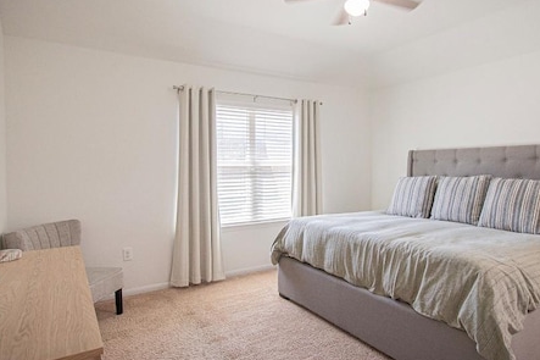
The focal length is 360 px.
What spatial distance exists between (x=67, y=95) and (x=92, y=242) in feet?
4.42

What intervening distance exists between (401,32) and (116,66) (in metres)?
2.83

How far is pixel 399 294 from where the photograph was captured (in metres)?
2.30

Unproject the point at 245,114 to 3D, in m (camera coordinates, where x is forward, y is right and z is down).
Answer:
(4.19, -0.28, -0.77)

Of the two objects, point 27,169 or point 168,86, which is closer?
point 27,169

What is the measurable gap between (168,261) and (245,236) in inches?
35.7

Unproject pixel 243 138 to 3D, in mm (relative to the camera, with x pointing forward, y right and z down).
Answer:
(4197, -307, -487)

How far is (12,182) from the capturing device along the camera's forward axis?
3092mm

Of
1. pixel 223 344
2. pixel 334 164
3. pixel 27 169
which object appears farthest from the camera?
pixel 334 164

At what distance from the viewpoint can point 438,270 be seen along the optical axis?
82.0 inches

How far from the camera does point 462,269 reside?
1.95 meters

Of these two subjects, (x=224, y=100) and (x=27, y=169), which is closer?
(x=27, y=169)

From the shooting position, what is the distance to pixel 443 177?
368 cm

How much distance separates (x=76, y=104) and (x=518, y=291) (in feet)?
11.8

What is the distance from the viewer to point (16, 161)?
10.2ft

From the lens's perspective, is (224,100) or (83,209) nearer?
(83,209)

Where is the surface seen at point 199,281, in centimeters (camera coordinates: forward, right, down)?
(382, -72, 104)

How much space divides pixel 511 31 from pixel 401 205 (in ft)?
6.24

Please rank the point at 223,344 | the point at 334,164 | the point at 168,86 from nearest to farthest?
the point at 223,344 < the point at 168,86 < the point at 334,164

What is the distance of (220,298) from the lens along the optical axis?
3.51 metres

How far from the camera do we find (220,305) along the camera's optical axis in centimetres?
334

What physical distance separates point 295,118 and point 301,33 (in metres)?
1.16

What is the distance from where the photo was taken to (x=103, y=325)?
2.96 m
